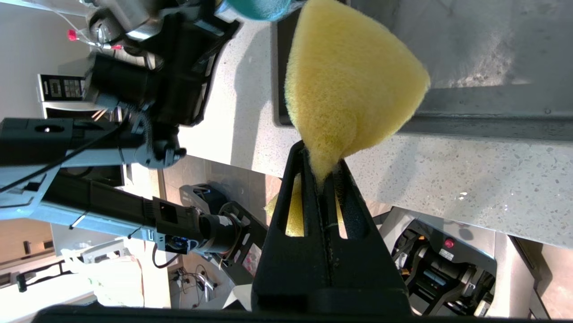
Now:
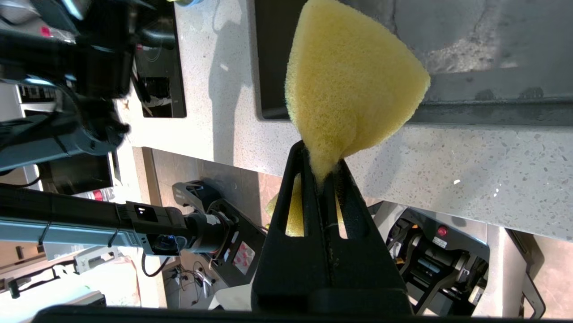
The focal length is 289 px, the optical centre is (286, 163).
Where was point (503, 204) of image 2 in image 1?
[515, 214]
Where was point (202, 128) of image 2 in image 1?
[218, 131]
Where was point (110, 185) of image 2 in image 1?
[121, 184]
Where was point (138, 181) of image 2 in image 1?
[150, 180]
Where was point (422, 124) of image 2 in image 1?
[438, 134]
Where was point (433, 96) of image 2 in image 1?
[448, 109]
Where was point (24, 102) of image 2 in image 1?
[46, 101]
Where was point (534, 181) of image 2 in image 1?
[545, 192]
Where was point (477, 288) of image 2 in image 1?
[483, 302]
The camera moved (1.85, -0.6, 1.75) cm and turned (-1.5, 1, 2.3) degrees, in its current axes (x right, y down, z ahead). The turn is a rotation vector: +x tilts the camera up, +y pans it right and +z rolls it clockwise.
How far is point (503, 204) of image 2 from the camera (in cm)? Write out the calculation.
Match in image 1: (515, 214)
Lens distortion: small
With the camera's turn undone = (515, 214) rotated by (1.5, -1, -2.3) degrees = (508, 197)
Shift in y = 197 − 204 = -7 px, too small to triangulate
Depth by eye ≈ 28.3 cm
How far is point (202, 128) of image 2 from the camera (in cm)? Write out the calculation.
Match in image 1: (218, 131)
Lens distortion: small
With the camera's turn undone = (218, 131) rotated by (1.5, -1, -2.3) degrees = (211, 126)
Shift in x = 211 − 202 = 9 px, too small to triangulate
Depth by eye ≈ 70.5 cm
